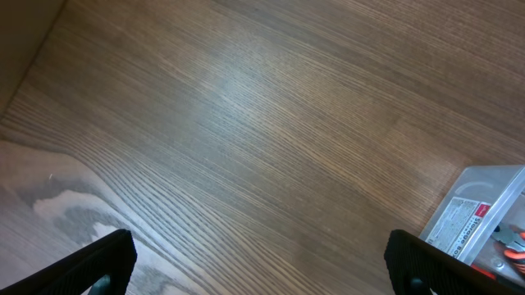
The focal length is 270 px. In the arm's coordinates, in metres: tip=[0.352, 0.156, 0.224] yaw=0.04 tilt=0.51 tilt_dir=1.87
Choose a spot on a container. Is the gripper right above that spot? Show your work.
Container: at (484, 201)
Spot straight below the gripper: (289, 182)
Error right in the image ≈ 0.173 m
Error up in the image ≈ -0.006 m
Image right, in the arm's axes = (cos(yaw), sin(yaw)) = (cos(0.04), sin(0.04)) = (0.999, 0.040)
Image up, in the arm's axes = (-sin(yaw), cos(yaw)) = (-0.040, 0.999)
Move = error right · image right + error up · image up = 0.173 · (0.999, 0.040) + (-0.006) · (-0.040, 0.999) = (0.173, 0.001) m
Goal = tip + move = (0.352, 0.156) + (0.173, 0.001) = (0.525, 0.157) m
Length of the move = √(0.173² + 0.001²) = 0.173 m
Lined up (within 0.02 m)? 0.173 ≥ 0.02, so no
